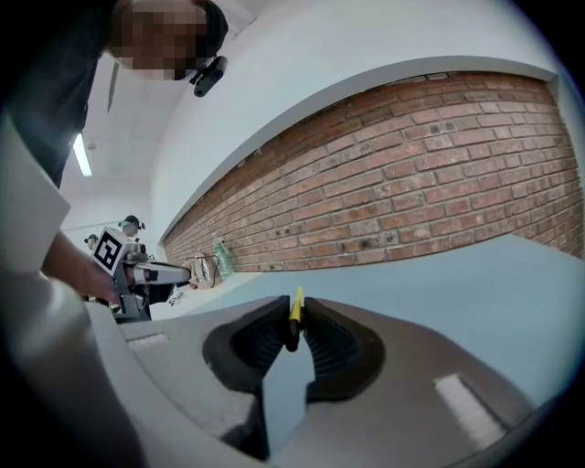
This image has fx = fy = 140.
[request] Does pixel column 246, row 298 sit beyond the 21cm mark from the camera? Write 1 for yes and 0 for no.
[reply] 1
